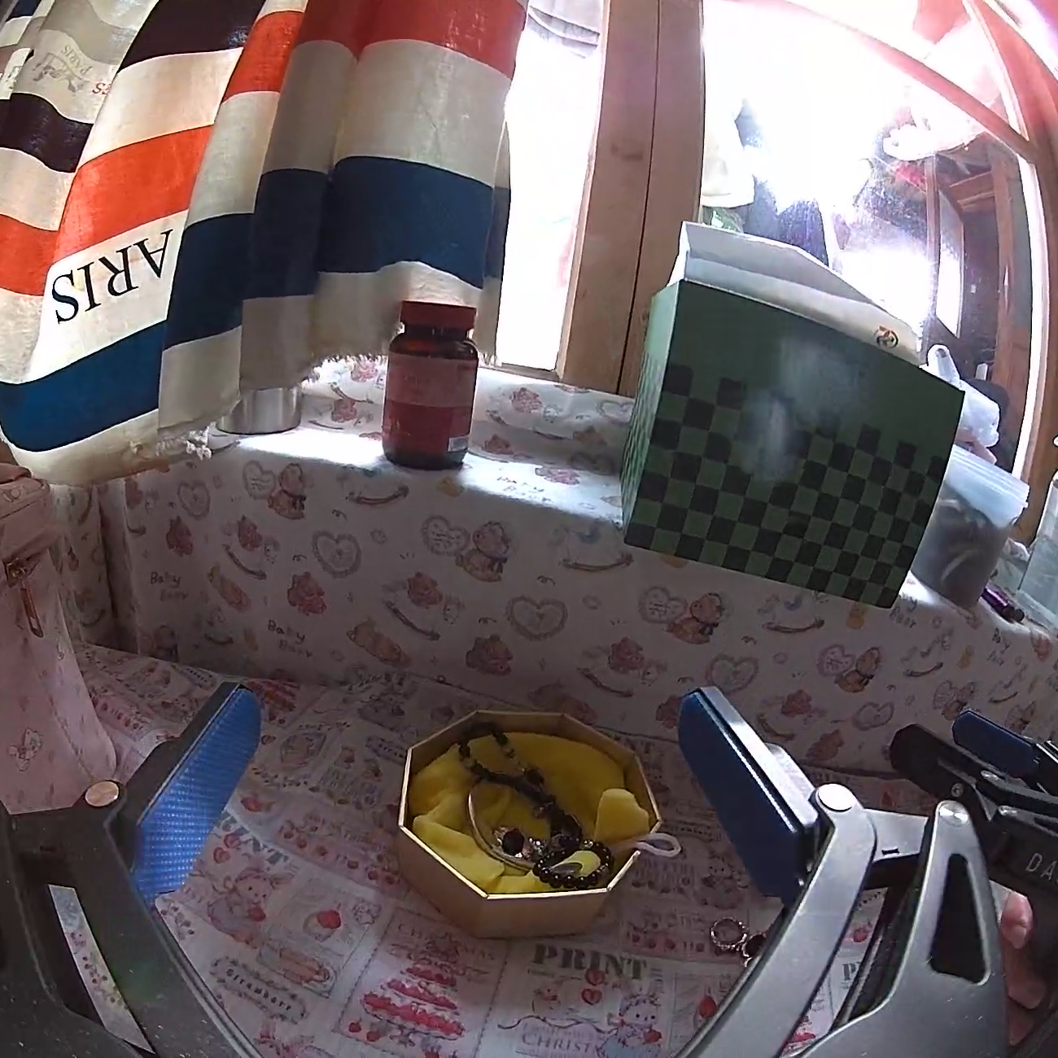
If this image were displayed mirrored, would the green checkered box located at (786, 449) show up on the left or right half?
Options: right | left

left

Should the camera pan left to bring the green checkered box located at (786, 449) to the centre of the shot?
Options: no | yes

no

